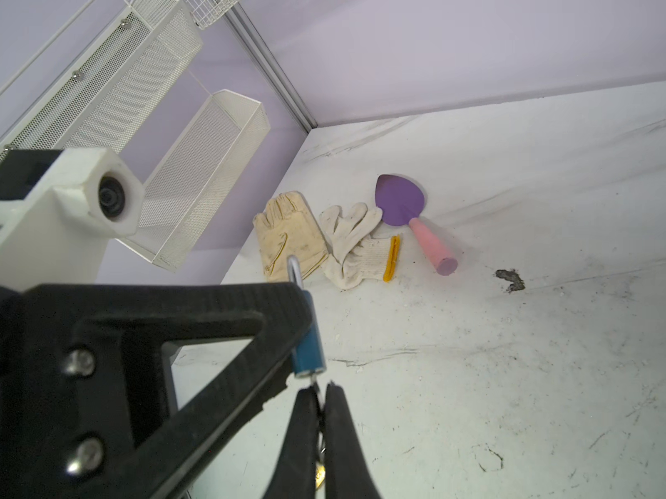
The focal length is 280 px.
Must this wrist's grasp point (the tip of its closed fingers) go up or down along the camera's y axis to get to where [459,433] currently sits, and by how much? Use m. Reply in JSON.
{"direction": "down", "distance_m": 0.121}

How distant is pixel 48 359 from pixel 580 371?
14.19 inches

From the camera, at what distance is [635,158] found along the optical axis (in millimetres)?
322

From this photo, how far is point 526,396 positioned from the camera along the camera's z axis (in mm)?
276

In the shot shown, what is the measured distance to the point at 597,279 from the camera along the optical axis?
11.41 inches

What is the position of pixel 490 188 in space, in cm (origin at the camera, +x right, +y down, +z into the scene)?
(21.4, -7.8, 39.3)

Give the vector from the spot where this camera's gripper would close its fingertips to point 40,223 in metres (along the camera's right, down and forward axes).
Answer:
(-0.106, -0.057, 0.005)

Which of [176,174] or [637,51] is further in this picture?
[176,174]

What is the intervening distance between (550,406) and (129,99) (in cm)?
59.4

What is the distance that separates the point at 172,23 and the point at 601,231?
588 millimetres

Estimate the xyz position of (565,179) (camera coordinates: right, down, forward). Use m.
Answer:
(0.277, -0.079, 0.349)

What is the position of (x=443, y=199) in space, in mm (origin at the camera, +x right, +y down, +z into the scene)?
(163, -70, 424)

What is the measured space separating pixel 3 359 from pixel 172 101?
1.930 ft

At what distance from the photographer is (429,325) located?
350mm

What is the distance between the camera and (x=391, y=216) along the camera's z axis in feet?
1.480

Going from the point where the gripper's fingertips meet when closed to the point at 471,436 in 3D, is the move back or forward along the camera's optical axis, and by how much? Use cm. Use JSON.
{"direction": "forward", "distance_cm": 18.7}

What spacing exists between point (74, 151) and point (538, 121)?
1.667 ft

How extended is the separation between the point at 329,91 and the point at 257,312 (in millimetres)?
672

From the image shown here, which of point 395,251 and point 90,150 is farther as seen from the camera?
point 395,251

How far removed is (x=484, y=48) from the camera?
42.7cm

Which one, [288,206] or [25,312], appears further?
[288,206]

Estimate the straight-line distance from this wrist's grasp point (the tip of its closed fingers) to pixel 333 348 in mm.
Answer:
319

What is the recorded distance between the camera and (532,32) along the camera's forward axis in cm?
38.4

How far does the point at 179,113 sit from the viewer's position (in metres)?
0.531

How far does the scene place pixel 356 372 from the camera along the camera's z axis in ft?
1.211

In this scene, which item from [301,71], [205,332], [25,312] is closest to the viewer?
[25,312]

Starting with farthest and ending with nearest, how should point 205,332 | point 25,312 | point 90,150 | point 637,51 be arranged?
point 637,51 > point 90,150 > point 205,332 > point 25,312
